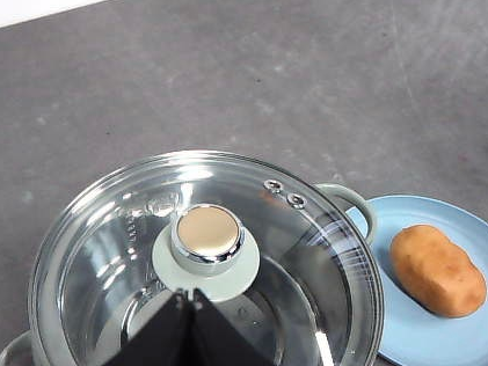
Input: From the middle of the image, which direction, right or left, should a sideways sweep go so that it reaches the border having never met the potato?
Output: left
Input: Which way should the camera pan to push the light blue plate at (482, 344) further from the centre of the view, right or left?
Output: left
